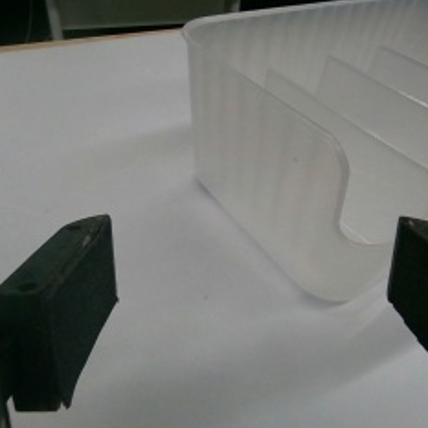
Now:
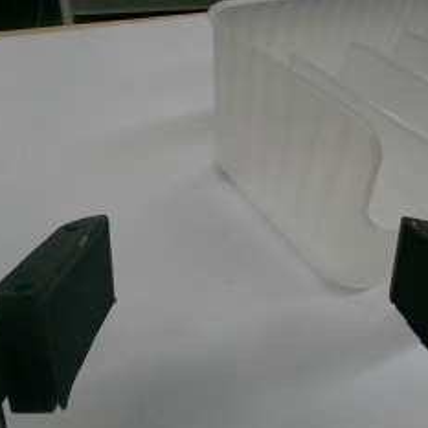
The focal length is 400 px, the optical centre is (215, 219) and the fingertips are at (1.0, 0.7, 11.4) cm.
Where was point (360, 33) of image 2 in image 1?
[337, 49]
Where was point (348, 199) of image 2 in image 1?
[319, 213]
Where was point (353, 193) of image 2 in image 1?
[323, 208]
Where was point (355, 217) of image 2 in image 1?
[328, 231]
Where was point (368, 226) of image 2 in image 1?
[340, 240]
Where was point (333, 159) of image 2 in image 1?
[304, 173]
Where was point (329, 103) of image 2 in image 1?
[298, 119]
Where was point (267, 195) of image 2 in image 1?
[245, 209]
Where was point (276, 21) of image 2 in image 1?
[251, 37]
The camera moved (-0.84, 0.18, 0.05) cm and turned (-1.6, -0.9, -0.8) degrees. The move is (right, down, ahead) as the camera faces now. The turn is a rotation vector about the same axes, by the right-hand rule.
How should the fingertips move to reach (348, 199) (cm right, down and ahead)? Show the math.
In image 1: (319, 213)
Lens distortion: small
With the camera's turn undone = (319, 213) rotated by (1.6, 0.9, 0.8) degrees = (326, 203)
Shift in x = 326 - 348 = -22 px
Pixels from centre = 326 - 215 = 111 px
Depth = (focal length * move right - pixels from centre * move ahead) / shift = (400 * (-0.84) - 111 * 0.05) / (-22) = (-336 - 5.55) / (-22) = -341.55 / (-22) = 15.5 cm
Right of the camera = (x - centre x) * depth / focal length = (348 - 215) * 15.5 / 400 = 5.2 cm
Down from the camera = (y - centre y) * depth / focal length = (199 - 219) * 15.5 / 400 = -0.8 cm
Offset = (right, down, depth) - fingertips = (5.2, -0.8, 15.5) - (1.0, 0.7, 11.4) = (4.2, -1.5, 4.1) cm
Between the fingers? no
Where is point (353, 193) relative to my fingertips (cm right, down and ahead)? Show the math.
In image 1: (323, 208)
Lens distortion: small
With the camera's turn undone = (323, 208) rotated by (1.6, 0.9, 0.8) degrees = (330, 198)
Shift in x = 330 - 353 = -23 px
Pixels from centre = 330 - 215 = 115 px
Depth = (focal length * move right - pixels from centre * move ahead) / shift = (400 * (-0.84) - 115 * 0.05) / (-23) = (-336 - 5.75) / (-23) = -341.75 / (-23) = 14.9 cm
Right of the camera = (x - centre x) * depth / focal length = (353 - 215) * 14.9 / 400 = 5.1 cm
Down from the camera = (y - centre y) * depth / focal length = (193 - 219) * 14.9 / 400 = -1.0 cm
Offset = (right, down, depth) - fingertips = (5.1, -1.0, 14.9) - (1.0, 0.7, 11.4) = (4.1, -1.7, 3.5) cm
Between the fingers? no
